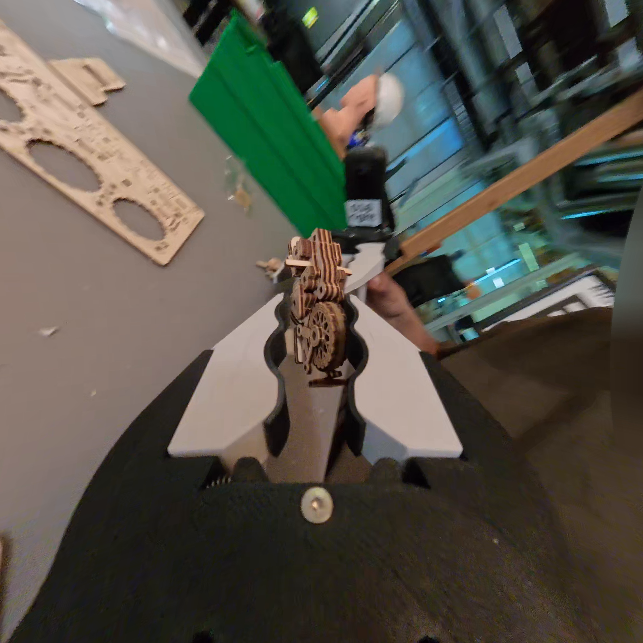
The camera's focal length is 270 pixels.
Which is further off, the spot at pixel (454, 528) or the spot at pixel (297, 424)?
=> The spot at pixel (297, 424) sits farther back.
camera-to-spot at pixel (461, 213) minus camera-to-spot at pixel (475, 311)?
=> I'd say -1.38 m.
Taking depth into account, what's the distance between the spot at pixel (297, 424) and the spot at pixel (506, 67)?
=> Best guess: 5.13 m.
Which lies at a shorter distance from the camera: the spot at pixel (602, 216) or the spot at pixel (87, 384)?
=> I'd say the spot at pixel (87, 384).
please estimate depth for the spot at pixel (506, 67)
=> Depth: 3.39 m.
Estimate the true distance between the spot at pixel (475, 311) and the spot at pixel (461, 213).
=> Somewhere around 1.86 m.
